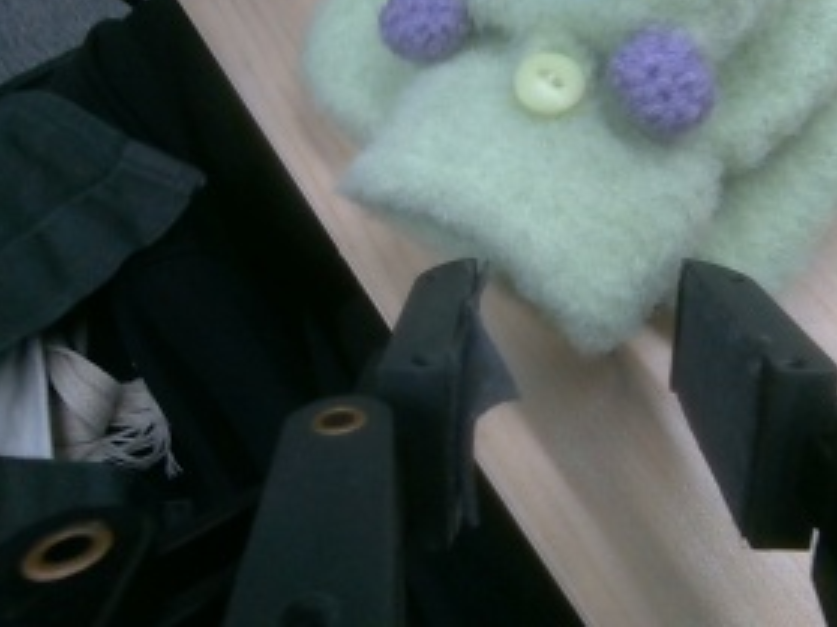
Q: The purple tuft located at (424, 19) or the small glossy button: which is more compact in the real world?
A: The small glossy button
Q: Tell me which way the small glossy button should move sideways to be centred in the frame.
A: Left
